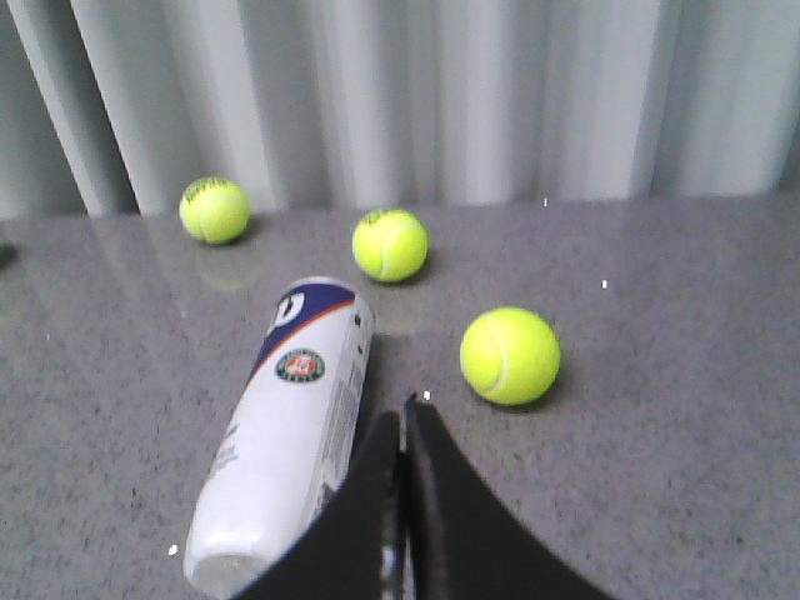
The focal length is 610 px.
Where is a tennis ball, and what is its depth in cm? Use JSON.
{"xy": [509, 344], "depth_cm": 39.2}
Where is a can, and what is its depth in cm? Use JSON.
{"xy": [281, 459], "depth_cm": 31.5}
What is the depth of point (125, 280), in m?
0.59
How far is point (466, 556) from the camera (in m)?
0.07
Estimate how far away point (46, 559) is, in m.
0.35
